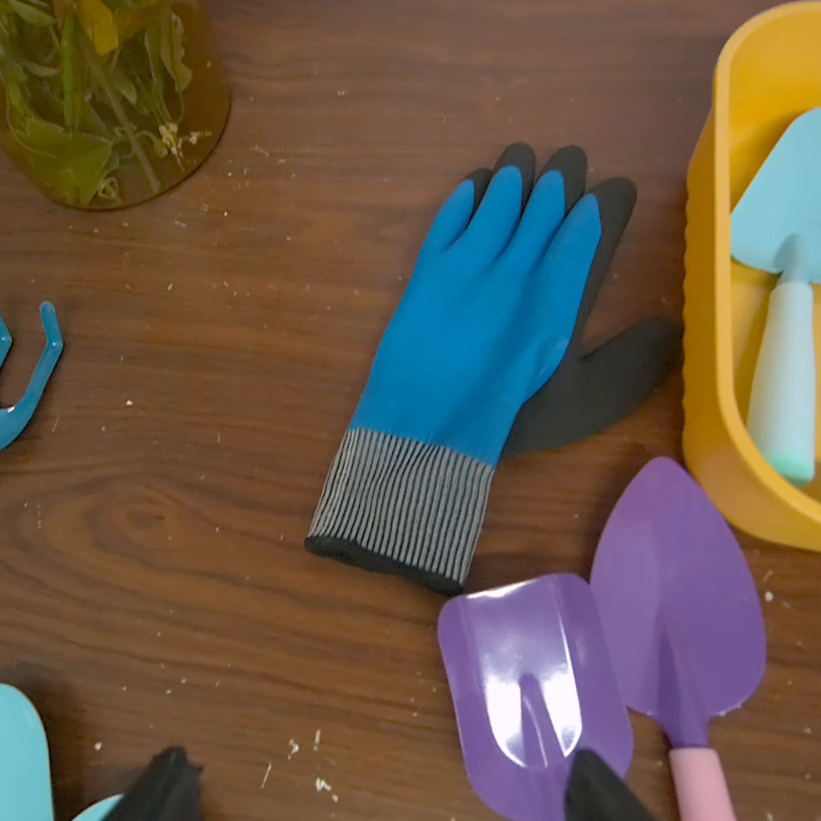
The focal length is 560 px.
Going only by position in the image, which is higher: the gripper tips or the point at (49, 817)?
The gripper tips
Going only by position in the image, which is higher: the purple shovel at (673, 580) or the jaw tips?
The purple shovel at (673, 580)
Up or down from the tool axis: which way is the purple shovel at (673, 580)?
Down
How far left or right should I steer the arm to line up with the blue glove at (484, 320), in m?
Right: 0.058 meters
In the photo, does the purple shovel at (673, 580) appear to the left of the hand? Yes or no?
No
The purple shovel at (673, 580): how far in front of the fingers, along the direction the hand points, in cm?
13.1 centimeters
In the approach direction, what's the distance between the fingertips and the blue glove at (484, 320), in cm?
21.6 centimeters
